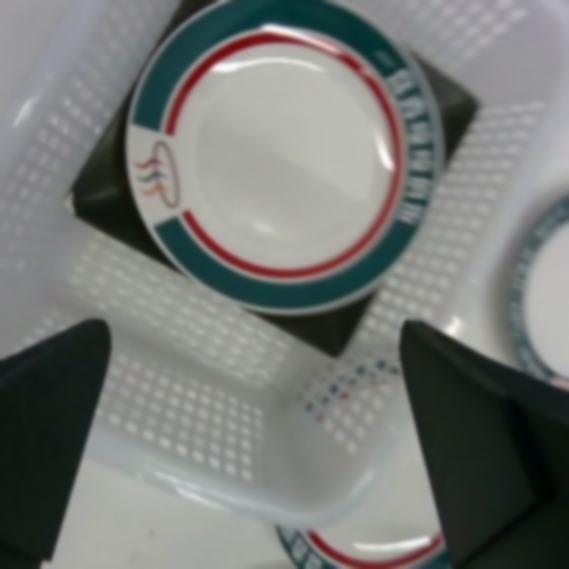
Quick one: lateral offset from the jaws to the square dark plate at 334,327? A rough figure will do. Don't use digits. Forty-seven millimetres to the right.
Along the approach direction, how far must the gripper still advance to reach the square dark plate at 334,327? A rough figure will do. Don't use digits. Ninety-eight millimetres.
